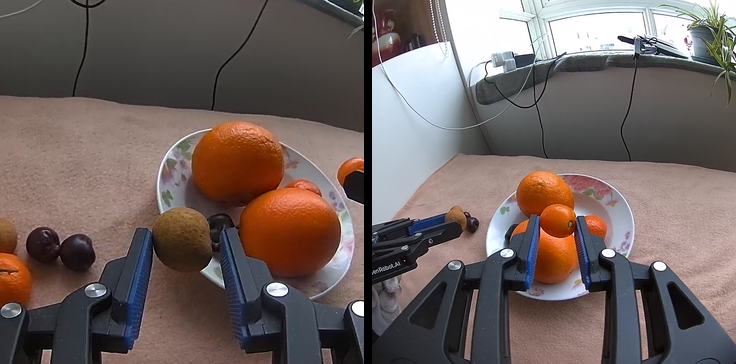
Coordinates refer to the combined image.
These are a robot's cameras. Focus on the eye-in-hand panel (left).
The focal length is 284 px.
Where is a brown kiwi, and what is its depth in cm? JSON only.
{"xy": [183, 239], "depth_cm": 11.3}
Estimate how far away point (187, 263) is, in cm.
11.5
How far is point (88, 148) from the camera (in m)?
0.253
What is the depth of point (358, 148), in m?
0.411
